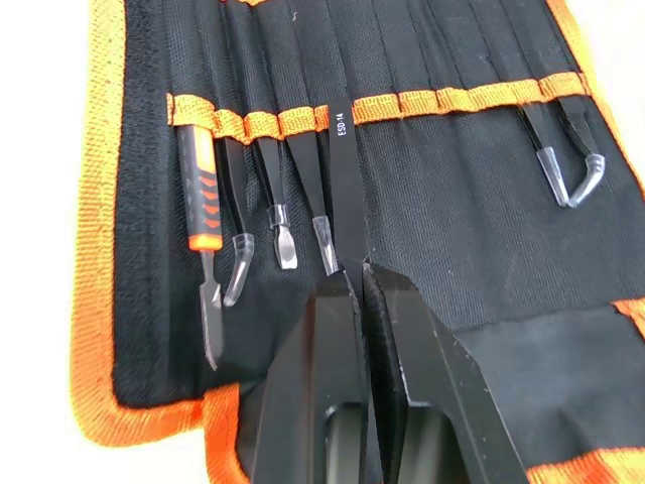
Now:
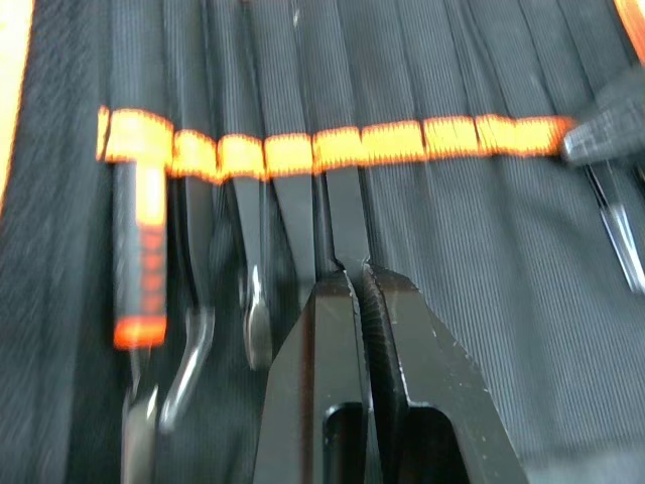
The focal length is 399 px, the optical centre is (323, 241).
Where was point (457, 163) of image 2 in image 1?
[424, 122]
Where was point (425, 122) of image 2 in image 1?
[400, 94]
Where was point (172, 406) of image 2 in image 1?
[232, 293]
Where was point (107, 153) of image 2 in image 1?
[174, 123]
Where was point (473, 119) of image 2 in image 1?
[435, 92]
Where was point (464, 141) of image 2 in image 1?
[429, 108]
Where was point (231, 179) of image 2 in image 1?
[256, 142]
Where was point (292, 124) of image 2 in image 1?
[298, 99]
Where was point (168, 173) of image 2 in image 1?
[213, 137]
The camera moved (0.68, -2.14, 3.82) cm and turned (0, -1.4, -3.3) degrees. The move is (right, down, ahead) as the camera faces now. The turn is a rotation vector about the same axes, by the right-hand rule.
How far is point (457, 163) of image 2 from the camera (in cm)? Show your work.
Match in image 1: (424, 122)
Lens distortion: small
Without the rotation = (424, 122) rotated by (0, 1.4, 3.3) degrees = (441, 128)
Disparity in y = 128 − 163 = -35 px
Pixels from centre = 128 − 241 = -113 px
Depth = (focal length × move down − pixels from centre × move ahead) / disparity = (399 × (-2.14) − (-113) × 3.82) / (-35) = (-853.86 − (-431.66)) / (-35) = -422.2 / (-35) = 12.1 cm
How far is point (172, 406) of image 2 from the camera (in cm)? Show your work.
Match in image 1: (232, 293)
Lens distortion: small
Without the rotation = (232, 293) rotated by (0, 1.4, 3.3) degrees = (239, 288)
Disparity in y = 288 − 406 = -118 px
Pixels from centre = 288 − 241 = 47 px
Depth = (focal length × move down − pixels from centre × move ahead) / disparity = (399 × (-2.14) − 47 × 3.82) / (-118) = (-853.86 − 179.54) / (-118) = -1033.4 / (-118) = 8.8 cm
